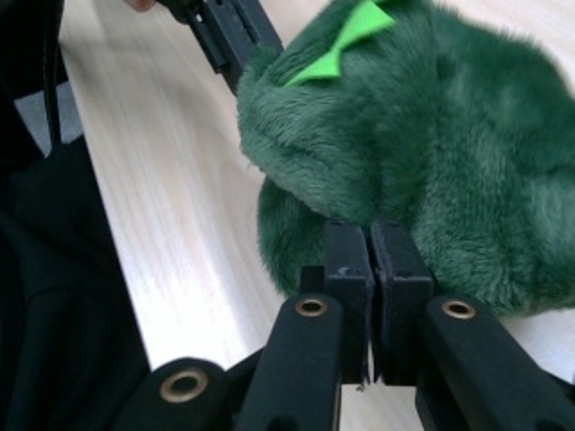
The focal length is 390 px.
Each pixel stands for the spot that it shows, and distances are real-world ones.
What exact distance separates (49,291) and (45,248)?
39mm

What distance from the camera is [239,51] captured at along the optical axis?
15.1 centimetres

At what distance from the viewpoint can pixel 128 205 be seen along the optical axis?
0.224 m

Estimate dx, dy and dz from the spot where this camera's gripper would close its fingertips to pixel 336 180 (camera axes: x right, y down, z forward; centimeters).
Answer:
(-0.4, -1.7, 0.4)

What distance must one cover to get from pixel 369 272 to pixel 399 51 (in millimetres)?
75

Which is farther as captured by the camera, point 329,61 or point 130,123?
point 130,123

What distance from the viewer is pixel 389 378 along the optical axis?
7.6 cm

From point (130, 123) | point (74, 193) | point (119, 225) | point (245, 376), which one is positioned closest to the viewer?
point (245, 376)

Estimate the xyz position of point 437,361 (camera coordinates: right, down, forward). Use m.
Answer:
(0.024, 0.023, 0.060)

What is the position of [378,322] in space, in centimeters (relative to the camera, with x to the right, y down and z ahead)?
(1.9, 2.2, 7.8)

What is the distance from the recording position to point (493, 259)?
0.293 feet

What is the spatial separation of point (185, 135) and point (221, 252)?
0.090 metres

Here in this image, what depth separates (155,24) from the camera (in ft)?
1.082

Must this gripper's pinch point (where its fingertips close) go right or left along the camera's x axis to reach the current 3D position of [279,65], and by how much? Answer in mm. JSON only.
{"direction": "left", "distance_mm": 22}

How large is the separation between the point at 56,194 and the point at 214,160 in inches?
6.79

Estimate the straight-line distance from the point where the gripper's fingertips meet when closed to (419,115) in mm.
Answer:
42

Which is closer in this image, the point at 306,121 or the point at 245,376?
the point at 245,376

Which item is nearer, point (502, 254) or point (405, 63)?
point (502, 254)

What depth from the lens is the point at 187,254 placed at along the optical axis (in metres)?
0.198

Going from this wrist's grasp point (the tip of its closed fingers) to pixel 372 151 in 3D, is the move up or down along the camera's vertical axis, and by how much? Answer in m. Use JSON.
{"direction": "up", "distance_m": 0.026}

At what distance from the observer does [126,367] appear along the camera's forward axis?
0.878 feet

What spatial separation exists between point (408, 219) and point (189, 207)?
5.56 inches

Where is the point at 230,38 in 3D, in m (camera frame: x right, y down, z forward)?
(-0.021, -0.067, 0.150)

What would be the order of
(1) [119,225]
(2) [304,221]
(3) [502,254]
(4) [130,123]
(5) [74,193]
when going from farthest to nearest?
(5) [74,193]
(4) [130,123]
(1) [119,225]
(2) [304,221]
(3) [502,254]

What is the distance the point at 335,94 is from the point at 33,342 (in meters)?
0.240

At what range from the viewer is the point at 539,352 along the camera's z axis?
14.1 cm

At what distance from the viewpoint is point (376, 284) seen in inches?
3.12
